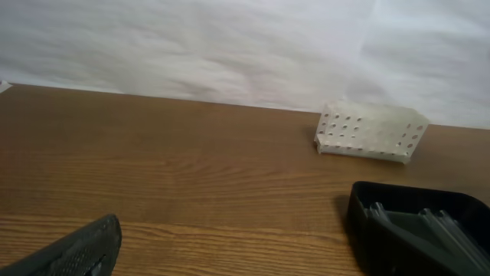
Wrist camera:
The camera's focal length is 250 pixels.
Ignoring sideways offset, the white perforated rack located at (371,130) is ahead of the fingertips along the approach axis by 14.2 in.
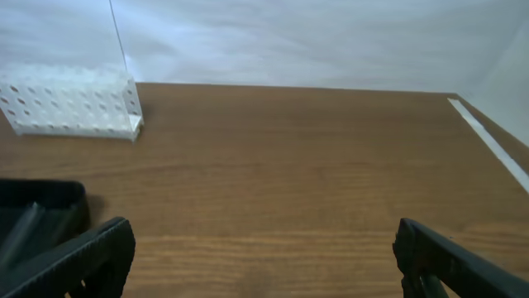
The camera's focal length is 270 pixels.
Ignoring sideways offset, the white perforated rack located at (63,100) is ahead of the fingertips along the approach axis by 11.0 in.
